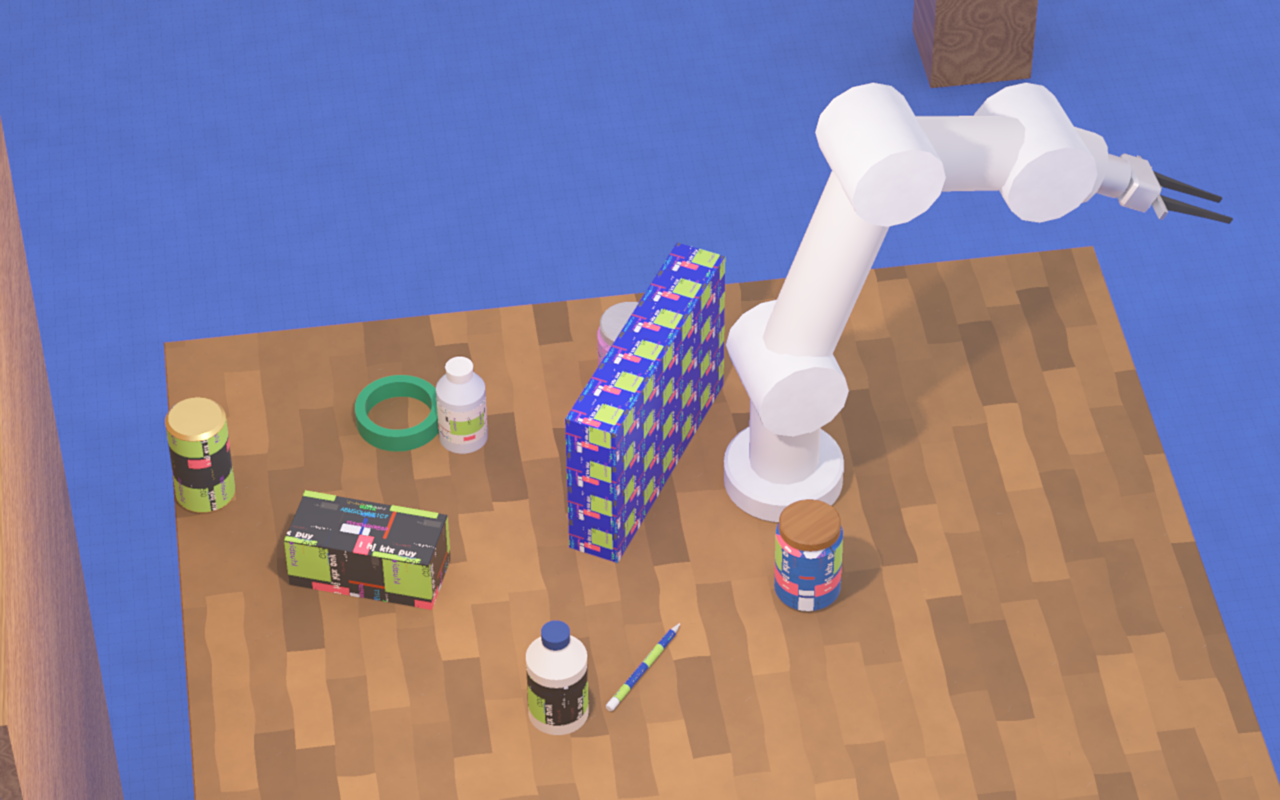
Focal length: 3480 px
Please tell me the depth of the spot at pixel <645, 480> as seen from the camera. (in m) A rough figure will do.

Approx. 3.8 meters.

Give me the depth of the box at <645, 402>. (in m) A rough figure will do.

Approx. 3.7 meters.

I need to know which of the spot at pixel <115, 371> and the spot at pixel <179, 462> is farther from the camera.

The spot at pixel <115, 371>.

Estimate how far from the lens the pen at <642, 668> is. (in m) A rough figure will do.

Approx. 3.7 meters.

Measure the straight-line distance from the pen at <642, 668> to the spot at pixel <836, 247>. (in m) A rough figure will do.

Approx. 0.5 meters.

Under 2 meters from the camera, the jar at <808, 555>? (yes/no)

No.

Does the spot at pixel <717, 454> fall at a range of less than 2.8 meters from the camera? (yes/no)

No.

